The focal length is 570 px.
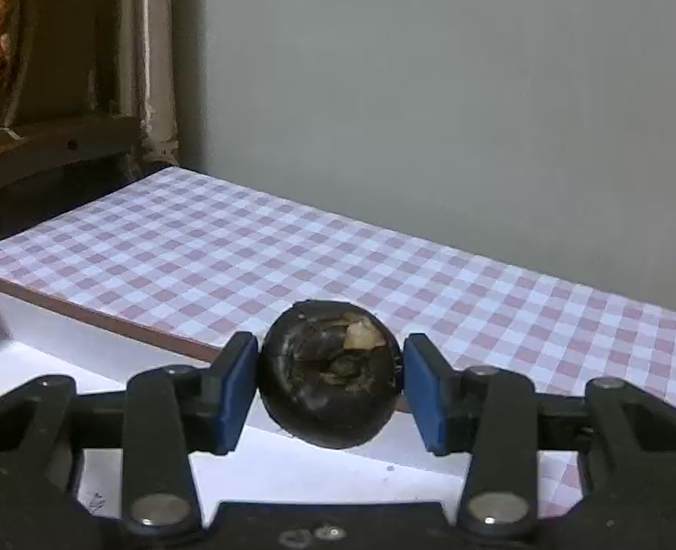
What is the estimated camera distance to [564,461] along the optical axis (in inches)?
10.24

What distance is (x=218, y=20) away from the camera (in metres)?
0.599

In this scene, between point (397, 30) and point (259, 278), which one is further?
point (397, 30)

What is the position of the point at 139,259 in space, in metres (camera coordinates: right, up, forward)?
(-0.161, 0.011, 0.449)

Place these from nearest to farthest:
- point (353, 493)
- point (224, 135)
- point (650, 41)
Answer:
point (353, 493) → point (650, 41) → point (224, 135)

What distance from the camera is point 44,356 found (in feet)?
1.062

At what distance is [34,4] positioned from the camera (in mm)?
512

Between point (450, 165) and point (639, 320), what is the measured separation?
22.1 cm

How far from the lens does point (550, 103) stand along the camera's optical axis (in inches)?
17.01

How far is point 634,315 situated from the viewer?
39.0cm

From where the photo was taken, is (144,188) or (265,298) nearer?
(265,298)

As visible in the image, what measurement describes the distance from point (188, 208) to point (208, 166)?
6.69 inches

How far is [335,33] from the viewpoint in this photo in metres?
0.522

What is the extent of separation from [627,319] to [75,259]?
436 millimetres

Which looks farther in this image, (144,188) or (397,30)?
(144,188)

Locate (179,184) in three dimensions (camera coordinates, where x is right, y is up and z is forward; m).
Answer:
(-0.172, 0.096, 0.600)

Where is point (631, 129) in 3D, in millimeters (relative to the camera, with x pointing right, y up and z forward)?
(233, 109, 401)

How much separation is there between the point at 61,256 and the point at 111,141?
0.684 ft

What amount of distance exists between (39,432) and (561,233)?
466 mm

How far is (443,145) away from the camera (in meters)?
0.504

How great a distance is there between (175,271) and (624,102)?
0.376m

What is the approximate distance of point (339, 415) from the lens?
0.127 m

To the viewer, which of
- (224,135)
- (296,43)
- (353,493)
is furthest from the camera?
(224,135)
